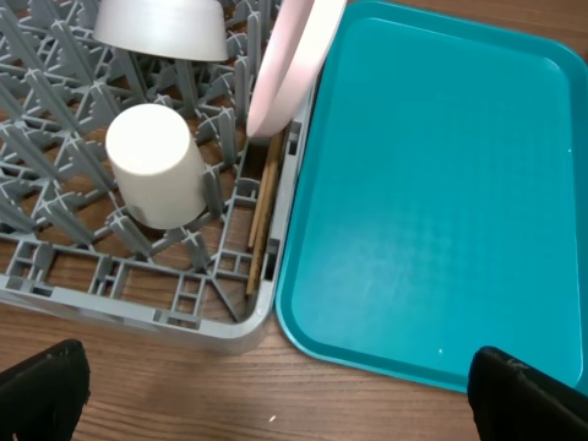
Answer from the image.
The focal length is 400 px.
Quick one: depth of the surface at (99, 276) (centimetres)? 32.8 cm.
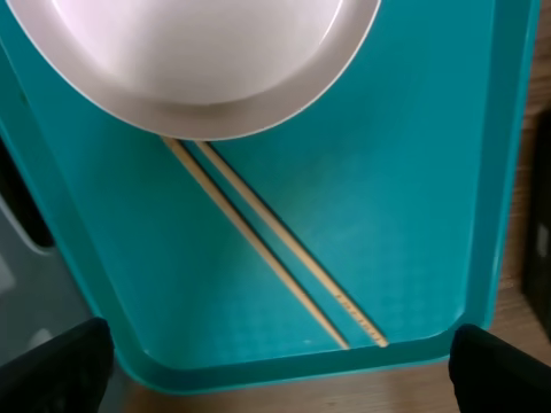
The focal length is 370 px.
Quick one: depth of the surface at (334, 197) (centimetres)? 25.5 cm.
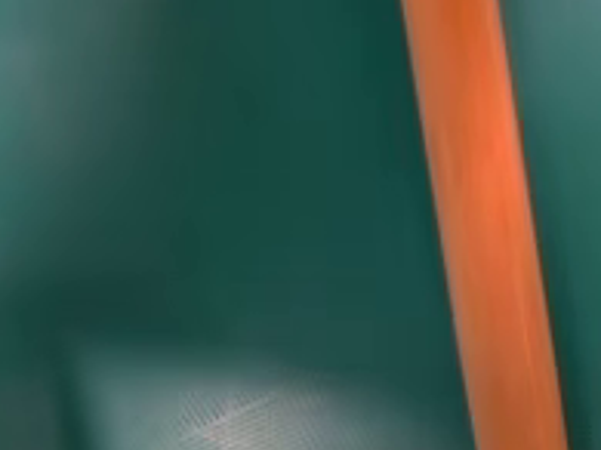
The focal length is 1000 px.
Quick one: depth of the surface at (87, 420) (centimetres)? 9.2 cm.
